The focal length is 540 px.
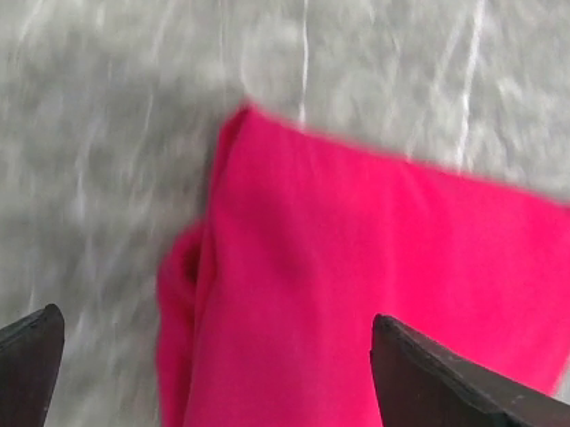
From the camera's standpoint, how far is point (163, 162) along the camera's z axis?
8.15 inches

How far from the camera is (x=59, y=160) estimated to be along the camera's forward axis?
0.614 ft

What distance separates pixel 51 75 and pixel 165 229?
0.069 m

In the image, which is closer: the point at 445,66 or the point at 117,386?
the point at 117,386

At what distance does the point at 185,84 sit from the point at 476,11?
0.155 metres

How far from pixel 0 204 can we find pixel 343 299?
14.0 centimetres

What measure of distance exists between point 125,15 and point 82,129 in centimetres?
4.3

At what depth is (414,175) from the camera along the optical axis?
252 mm

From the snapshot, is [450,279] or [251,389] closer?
[251,389]

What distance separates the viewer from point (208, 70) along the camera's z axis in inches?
8.30

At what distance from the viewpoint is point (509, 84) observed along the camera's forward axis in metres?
0.296

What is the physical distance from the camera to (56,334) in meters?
0.139

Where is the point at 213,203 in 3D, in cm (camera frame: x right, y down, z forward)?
(-2.7, -0.4, 20.2)

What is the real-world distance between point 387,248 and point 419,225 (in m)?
0.022

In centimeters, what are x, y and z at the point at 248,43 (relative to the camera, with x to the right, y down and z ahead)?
(-1.5, -6.7, 21.8)

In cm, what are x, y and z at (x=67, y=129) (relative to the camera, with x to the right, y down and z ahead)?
(-7.7, -3.0, 18.7)

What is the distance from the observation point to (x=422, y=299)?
257mm

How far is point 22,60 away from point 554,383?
12.41 inches

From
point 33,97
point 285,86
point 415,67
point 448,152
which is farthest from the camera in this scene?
point 448,152

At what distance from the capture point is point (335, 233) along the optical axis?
0.225 metres

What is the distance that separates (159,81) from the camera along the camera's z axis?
20.2 cm

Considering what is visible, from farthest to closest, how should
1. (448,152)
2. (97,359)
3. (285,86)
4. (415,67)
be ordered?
(448,152), (415,67), (285,86), (97,359)

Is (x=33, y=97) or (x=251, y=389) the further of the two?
(x=251, y=389)
